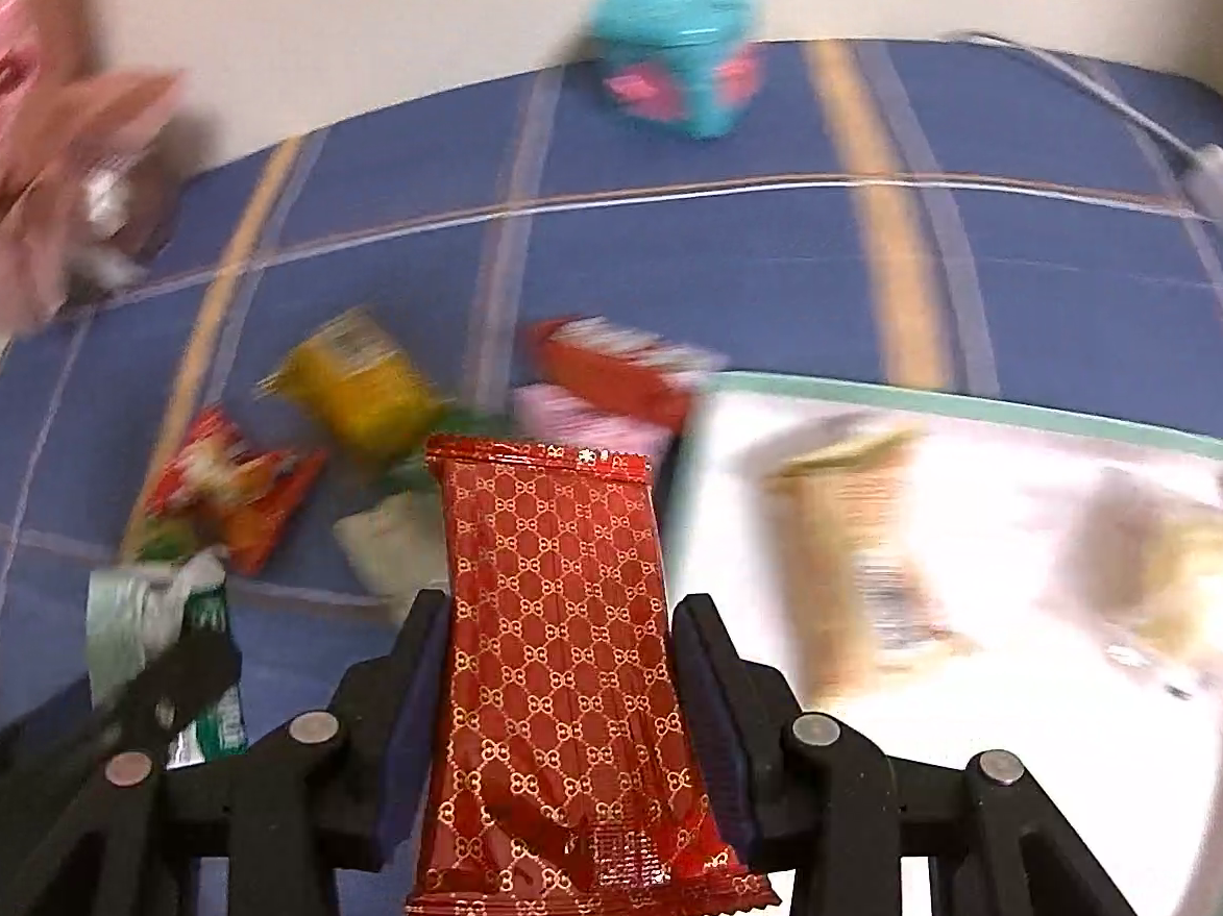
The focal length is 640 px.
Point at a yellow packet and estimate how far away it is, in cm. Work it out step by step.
Pixel: (350, 374)
Endpoints: (325, 425), (400, 350)
Size in the image = sqrt((400 - 325)^2 + (425 - 350)^2) = 106 px
True size: about 5.2 cm
Distance = focal length * true size / size in the image = 640 * 5.2 / 106 = 31.4 cm
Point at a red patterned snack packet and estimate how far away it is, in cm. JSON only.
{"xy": [565, 821], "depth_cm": 9.7}
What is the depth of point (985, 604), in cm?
20.7
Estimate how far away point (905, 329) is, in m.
0.265
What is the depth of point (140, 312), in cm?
45.1
